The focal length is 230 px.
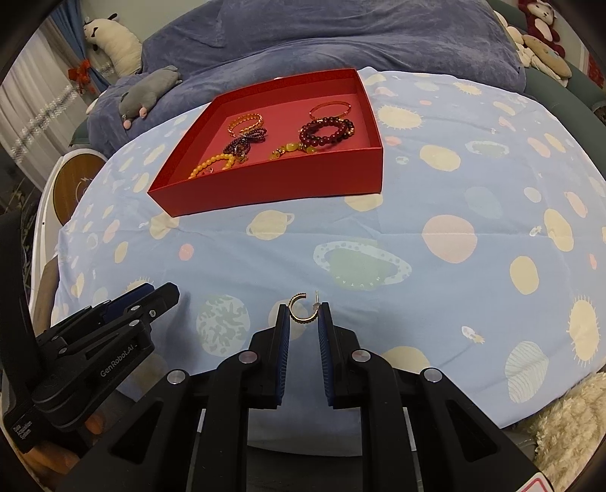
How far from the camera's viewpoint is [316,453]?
0.369 ft

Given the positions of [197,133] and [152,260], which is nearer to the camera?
[152,260]

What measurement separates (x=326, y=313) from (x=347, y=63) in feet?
3.016

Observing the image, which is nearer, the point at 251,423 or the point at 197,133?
the point at 251,423

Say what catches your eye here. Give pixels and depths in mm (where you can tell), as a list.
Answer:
- red tray [273,185]: 199 mm
- small gold hoop earring [303,312]

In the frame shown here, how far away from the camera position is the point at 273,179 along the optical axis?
19.3 centimetres

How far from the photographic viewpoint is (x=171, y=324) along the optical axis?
7.13 inches

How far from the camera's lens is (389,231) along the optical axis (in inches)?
6.98

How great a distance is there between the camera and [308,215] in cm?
20.2

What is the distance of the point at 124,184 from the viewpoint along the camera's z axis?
356 millimetres

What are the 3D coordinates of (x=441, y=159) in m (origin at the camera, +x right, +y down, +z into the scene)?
(0.146, -0.100, 0.203)

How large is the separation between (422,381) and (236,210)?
21.3cm

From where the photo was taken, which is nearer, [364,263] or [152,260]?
[364,263]

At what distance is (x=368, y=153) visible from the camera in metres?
0.160

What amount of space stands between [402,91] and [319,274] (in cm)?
34.3

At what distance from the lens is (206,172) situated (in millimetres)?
278

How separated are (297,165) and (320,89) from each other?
237 millimetres

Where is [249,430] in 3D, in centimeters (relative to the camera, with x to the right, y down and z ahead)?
(-3.8, 12.3, 12.7)
